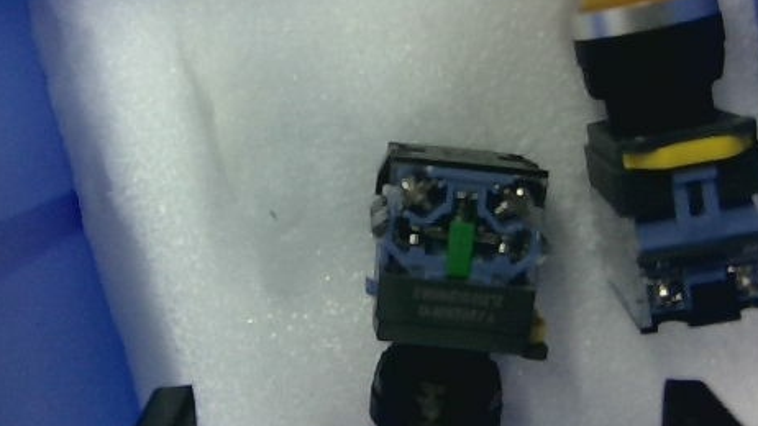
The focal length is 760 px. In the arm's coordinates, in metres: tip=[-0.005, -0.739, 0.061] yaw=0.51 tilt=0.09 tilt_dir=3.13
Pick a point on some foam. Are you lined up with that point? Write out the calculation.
Foam: pixel (233, 81)
Where the gripper would land: (423, 396)
Error right in the image ≈ -0.047 m
Error up in the image ≈ 0.068 m
Image right, in the arm's axes = (cos(yaw), sin(yaw)) = (cos(0.51), sin(0.51)) = (0.873, 0.488)
Image up, in the arm's axes = (-sin(yaw), cos(yaw)) = (-0.488, 0.873)
Move = error right × image right + error up × image up = -0.047 × (0.873, 0.488) + 0.068 × (-0.488, 0.873) = (-0.074, 0.036) m
Goal = tip + move = (-0.005, -0.739) + (-0.074, 0.036) = (-0.079, -0.703) m
Distance to move = √((-0.074)² + 0.036²) = 0.082 m
Lined up (within 0.02 m)? 0.082 ≥ 0.02, so no
